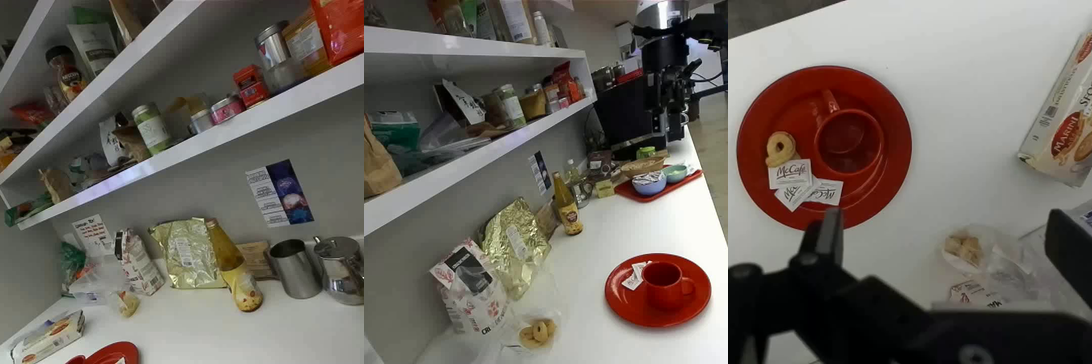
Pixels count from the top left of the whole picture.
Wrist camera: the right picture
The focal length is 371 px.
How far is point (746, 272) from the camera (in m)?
0.10
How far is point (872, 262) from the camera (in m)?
0.66
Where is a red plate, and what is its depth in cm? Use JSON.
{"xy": [897, 132], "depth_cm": 55.8}
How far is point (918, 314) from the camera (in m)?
0.09
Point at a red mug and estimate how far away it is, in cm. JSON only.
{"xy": [849, 141], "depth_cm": 55.2}
